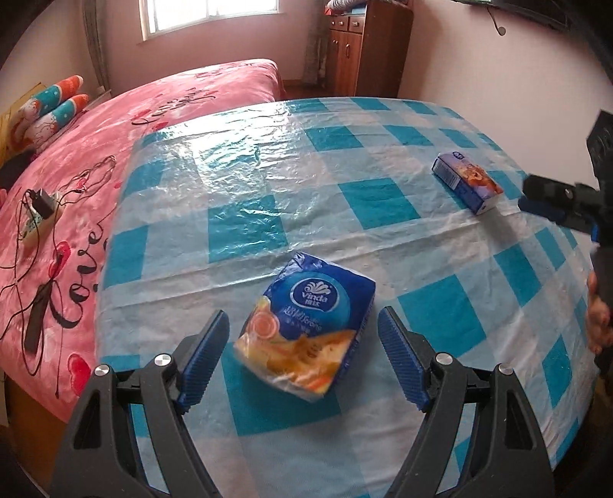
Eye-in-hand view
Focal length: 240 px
Before the grasp: does the blue cartoon snack bag located at (299, 339) fit within a 8.2cm grip aperture?
A: Yes
B: No
A
Distance between the blue cartoon snack bag located at (299, 339) and the pink cover located at (152, 104) please
A: 59cm
B: 167cm
C: 281cm
D: 99cm
D
Need depth of the pink cover from the camera.
A: 30cm
B: 64cm
B
